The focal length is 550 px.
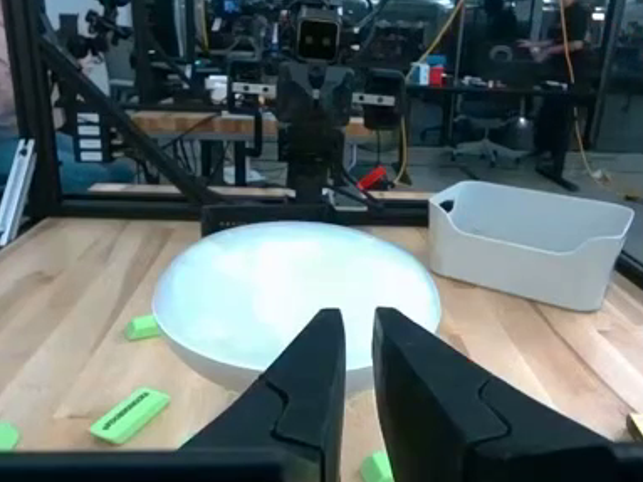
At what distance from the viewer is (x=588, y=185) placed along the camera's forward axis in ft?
13.611

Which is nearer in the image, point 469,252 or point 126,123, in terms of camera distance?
point 469,252

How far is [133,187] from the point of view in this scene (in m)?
0.842

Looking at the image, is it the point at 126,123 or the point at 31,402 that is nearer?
the point at 31,402

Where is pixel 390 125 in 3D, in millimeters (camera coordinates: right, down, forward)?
(73, -124, 586)

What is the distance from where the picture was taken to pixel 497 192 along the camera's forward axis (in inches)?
26.35

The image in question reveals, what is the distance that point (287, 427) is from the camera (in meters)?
0.061

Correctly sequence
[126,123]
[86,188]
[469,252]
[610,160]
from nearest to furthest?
[469,252] → [126,123] → [86,188] → [610,160]

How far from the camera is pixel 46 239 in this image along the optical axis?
678 mm

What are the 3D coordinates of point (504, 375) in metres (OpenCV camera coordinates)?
(0.143, 0.105, 0.427)

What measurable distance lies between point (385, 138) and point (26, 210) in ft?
1.607

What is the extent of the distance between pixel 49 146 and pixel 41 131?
0.022 meters

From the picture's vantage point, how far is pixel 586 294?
0.524 metres

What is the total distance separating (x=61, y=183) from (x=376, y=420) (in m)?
0.587

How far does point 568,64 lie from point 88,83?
376.8 cm

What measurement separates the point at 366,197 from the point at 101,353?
46.1 cm

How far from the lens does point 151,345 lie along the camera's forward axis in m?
0.451

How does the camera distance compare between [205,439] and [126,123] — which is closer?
[205,439]

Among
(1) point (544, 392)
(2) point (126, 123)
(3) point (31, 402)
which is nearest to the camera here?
(3) point (31, 402)

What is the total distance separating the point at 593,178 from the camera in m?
4.358

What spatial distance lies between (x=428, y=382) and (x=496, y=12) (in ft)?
13.478

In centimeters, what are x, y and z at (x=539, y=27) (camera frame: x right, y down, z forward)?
(148.2, -144.7, 371.6)

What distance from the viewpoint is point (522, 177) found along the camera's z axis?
13.481 feet
